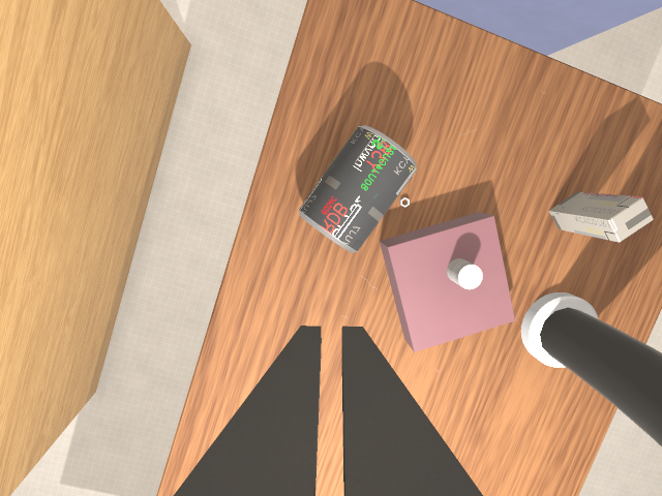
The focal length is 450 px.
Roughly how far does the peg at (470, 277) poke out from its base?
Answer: roughly 3.1 centimetres
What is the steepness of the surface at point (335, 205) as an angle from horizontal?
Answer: roughly 23 deg
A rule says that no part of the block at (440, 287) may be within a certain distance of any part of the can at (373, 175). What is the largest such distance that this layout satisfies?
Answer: roughly 2.4 centimetres
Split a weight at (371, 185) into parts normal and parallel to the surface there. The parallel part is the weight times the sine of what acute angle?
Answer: roughly 4 deg
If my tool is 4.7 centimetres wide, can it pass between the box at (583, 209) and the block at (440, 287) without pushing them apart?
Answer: yes
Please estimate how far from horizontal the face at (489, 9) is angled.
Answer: roughly 90 deg
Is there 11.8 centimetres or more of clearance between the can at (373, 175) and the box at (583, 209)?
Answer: yes
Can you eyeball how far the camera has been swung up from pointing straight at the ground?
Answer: roughly 12 deg
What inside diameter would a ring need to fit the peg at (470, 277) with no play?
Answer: roughly 2.6 centimetres
